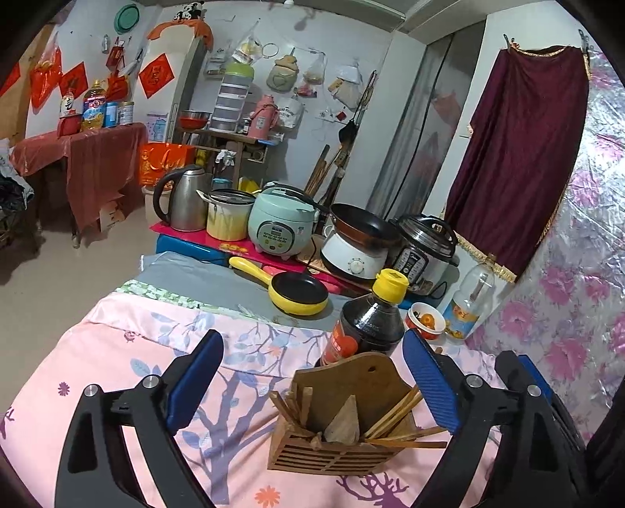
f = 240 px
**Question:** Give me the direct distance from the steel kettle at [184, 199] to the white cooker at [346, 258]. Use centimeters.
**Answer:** approximately 57.4 cm

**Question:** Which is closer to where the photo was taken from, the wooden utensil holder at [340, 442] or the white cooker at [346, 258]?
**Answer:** the wooden utensil holder

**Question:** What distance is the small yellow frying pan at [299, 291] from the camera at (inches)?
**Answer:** approximately 23.2 in

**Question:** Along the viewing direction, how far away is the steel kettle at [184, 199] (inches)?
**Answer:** approximately 27.7 in

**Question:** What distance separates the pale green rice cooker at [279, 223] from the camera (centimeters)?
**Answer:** approximately 70.0 cm

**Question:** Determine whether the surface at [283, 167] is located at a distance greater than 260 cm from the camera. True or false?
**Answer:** false

